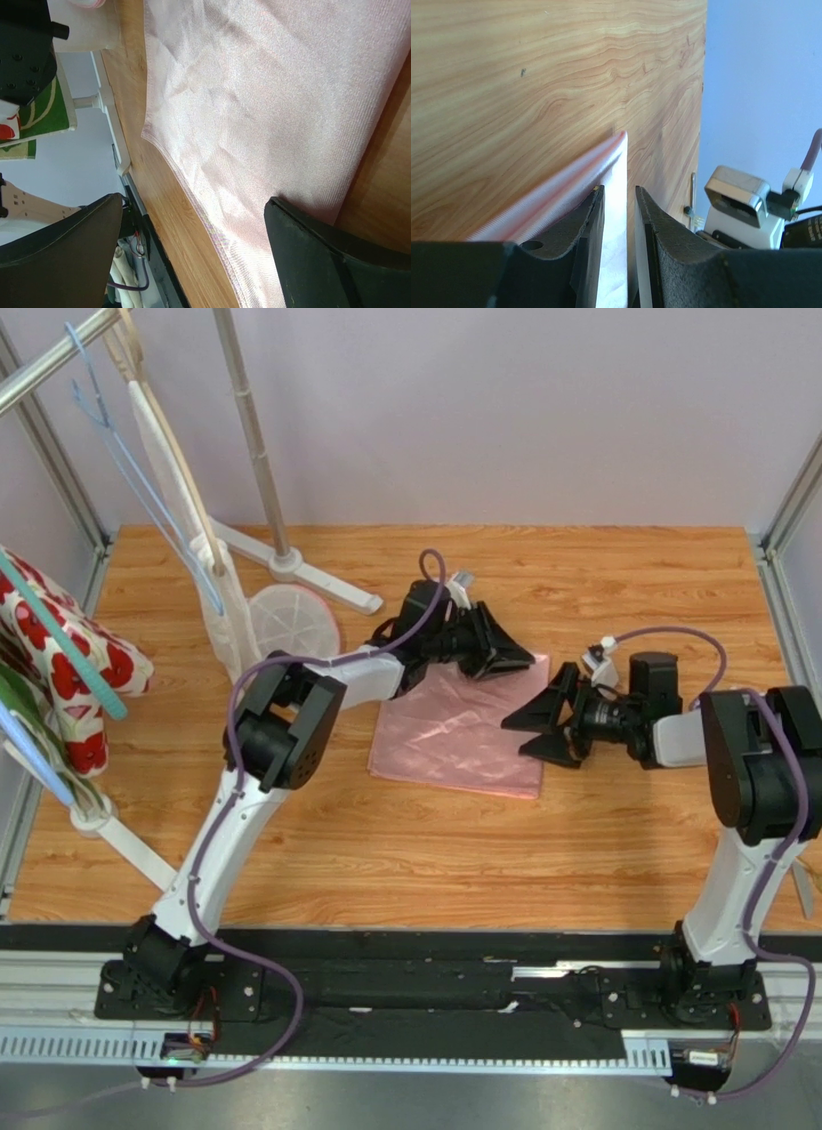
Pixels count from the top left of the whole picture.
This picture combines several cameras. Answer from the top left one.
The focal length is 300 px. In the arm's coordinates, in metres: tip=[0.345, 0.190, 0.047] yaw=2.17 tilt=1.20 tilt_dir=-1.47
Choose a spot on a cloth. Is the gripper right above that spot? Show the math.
Cloth: pixel (266, 105)
Going straight down, the gripper lands at: (259, 185)
Error right in the image: about 0.002 m
Error up in the image: about 0.045 m
Image right, in the arm's axes = (cos(yaw), sin(yaw)) = (cos(2.17), sin(2.17)) = (-0.564, 0.826)
Image up, in the arm's axes = (-sin(yaw), cos(yaw)) = (-0.826, -0.564)
Move = error right * image right + error up * image up = 0.002 * (-0.564, 0.826) + 0.045 * (-0.826, -0.564) = (-0.038, -0.024) m
Goal = tip + move = (0.345, 0.190) + (-0.038, -0.024) = (0.307, 0.166) m
Distance to move = sqrt((-0.038)^2 + (-0.024)^2) = 0.045 m
Lined up (within 0.02 m)? 0.045 >= 0.02, so no
